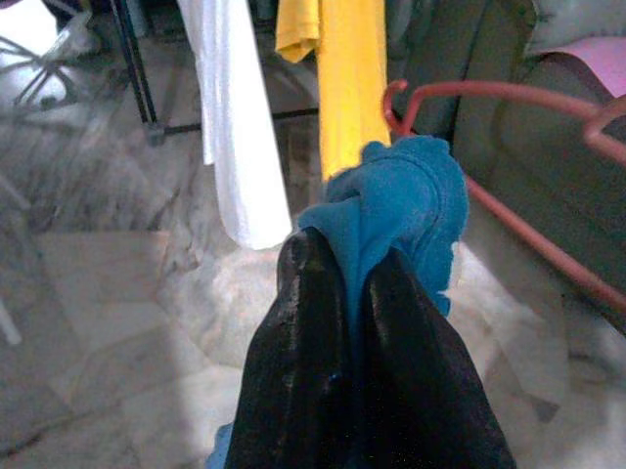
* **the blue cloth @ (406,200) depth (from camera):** 3.4 inches
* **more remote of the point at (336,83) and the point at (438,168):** the point at (336,83)
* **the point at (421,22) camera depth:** 41.8 inches
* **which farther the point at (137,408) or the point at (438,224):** the point at (137,408)
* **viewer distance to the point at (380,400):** 2.4 inches
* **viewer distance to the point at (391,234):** 3.2 inches
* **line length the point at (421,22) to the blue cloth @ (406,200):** 45.5 inches
